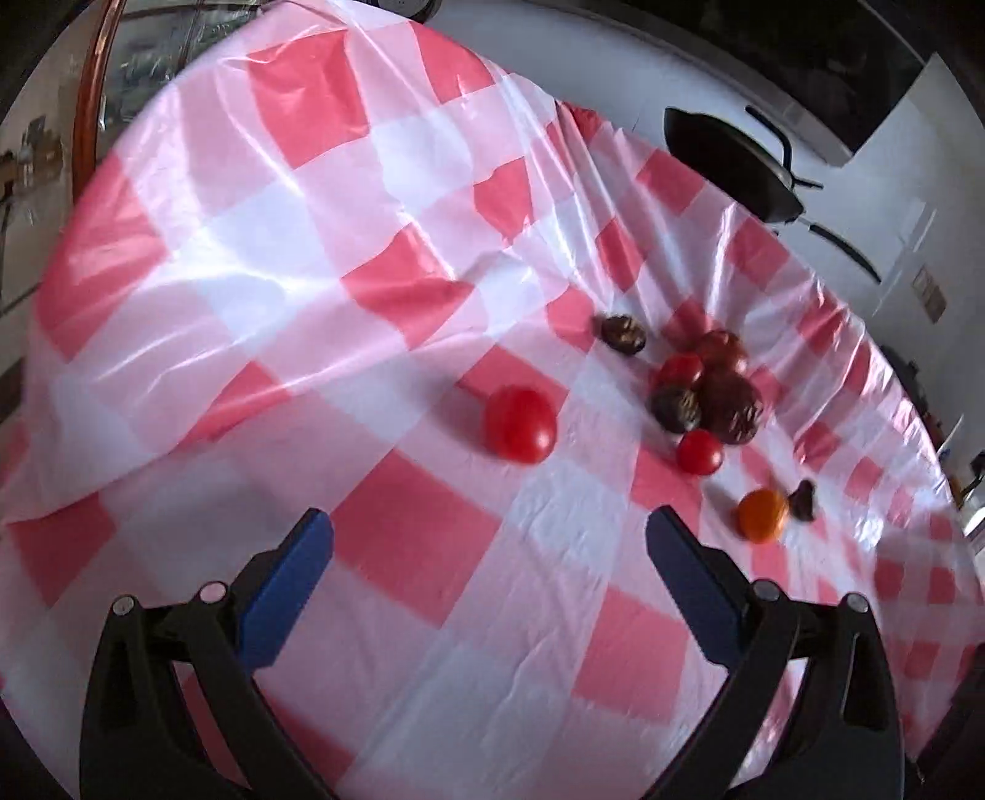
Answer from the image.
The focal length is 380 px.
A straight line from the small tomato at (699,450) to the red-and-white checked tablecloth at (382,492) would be 19.7 cm long.
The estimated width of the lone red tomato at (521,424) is 3.5 cm.
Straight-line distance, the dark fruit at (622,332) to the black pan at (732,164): 42.0 cm.
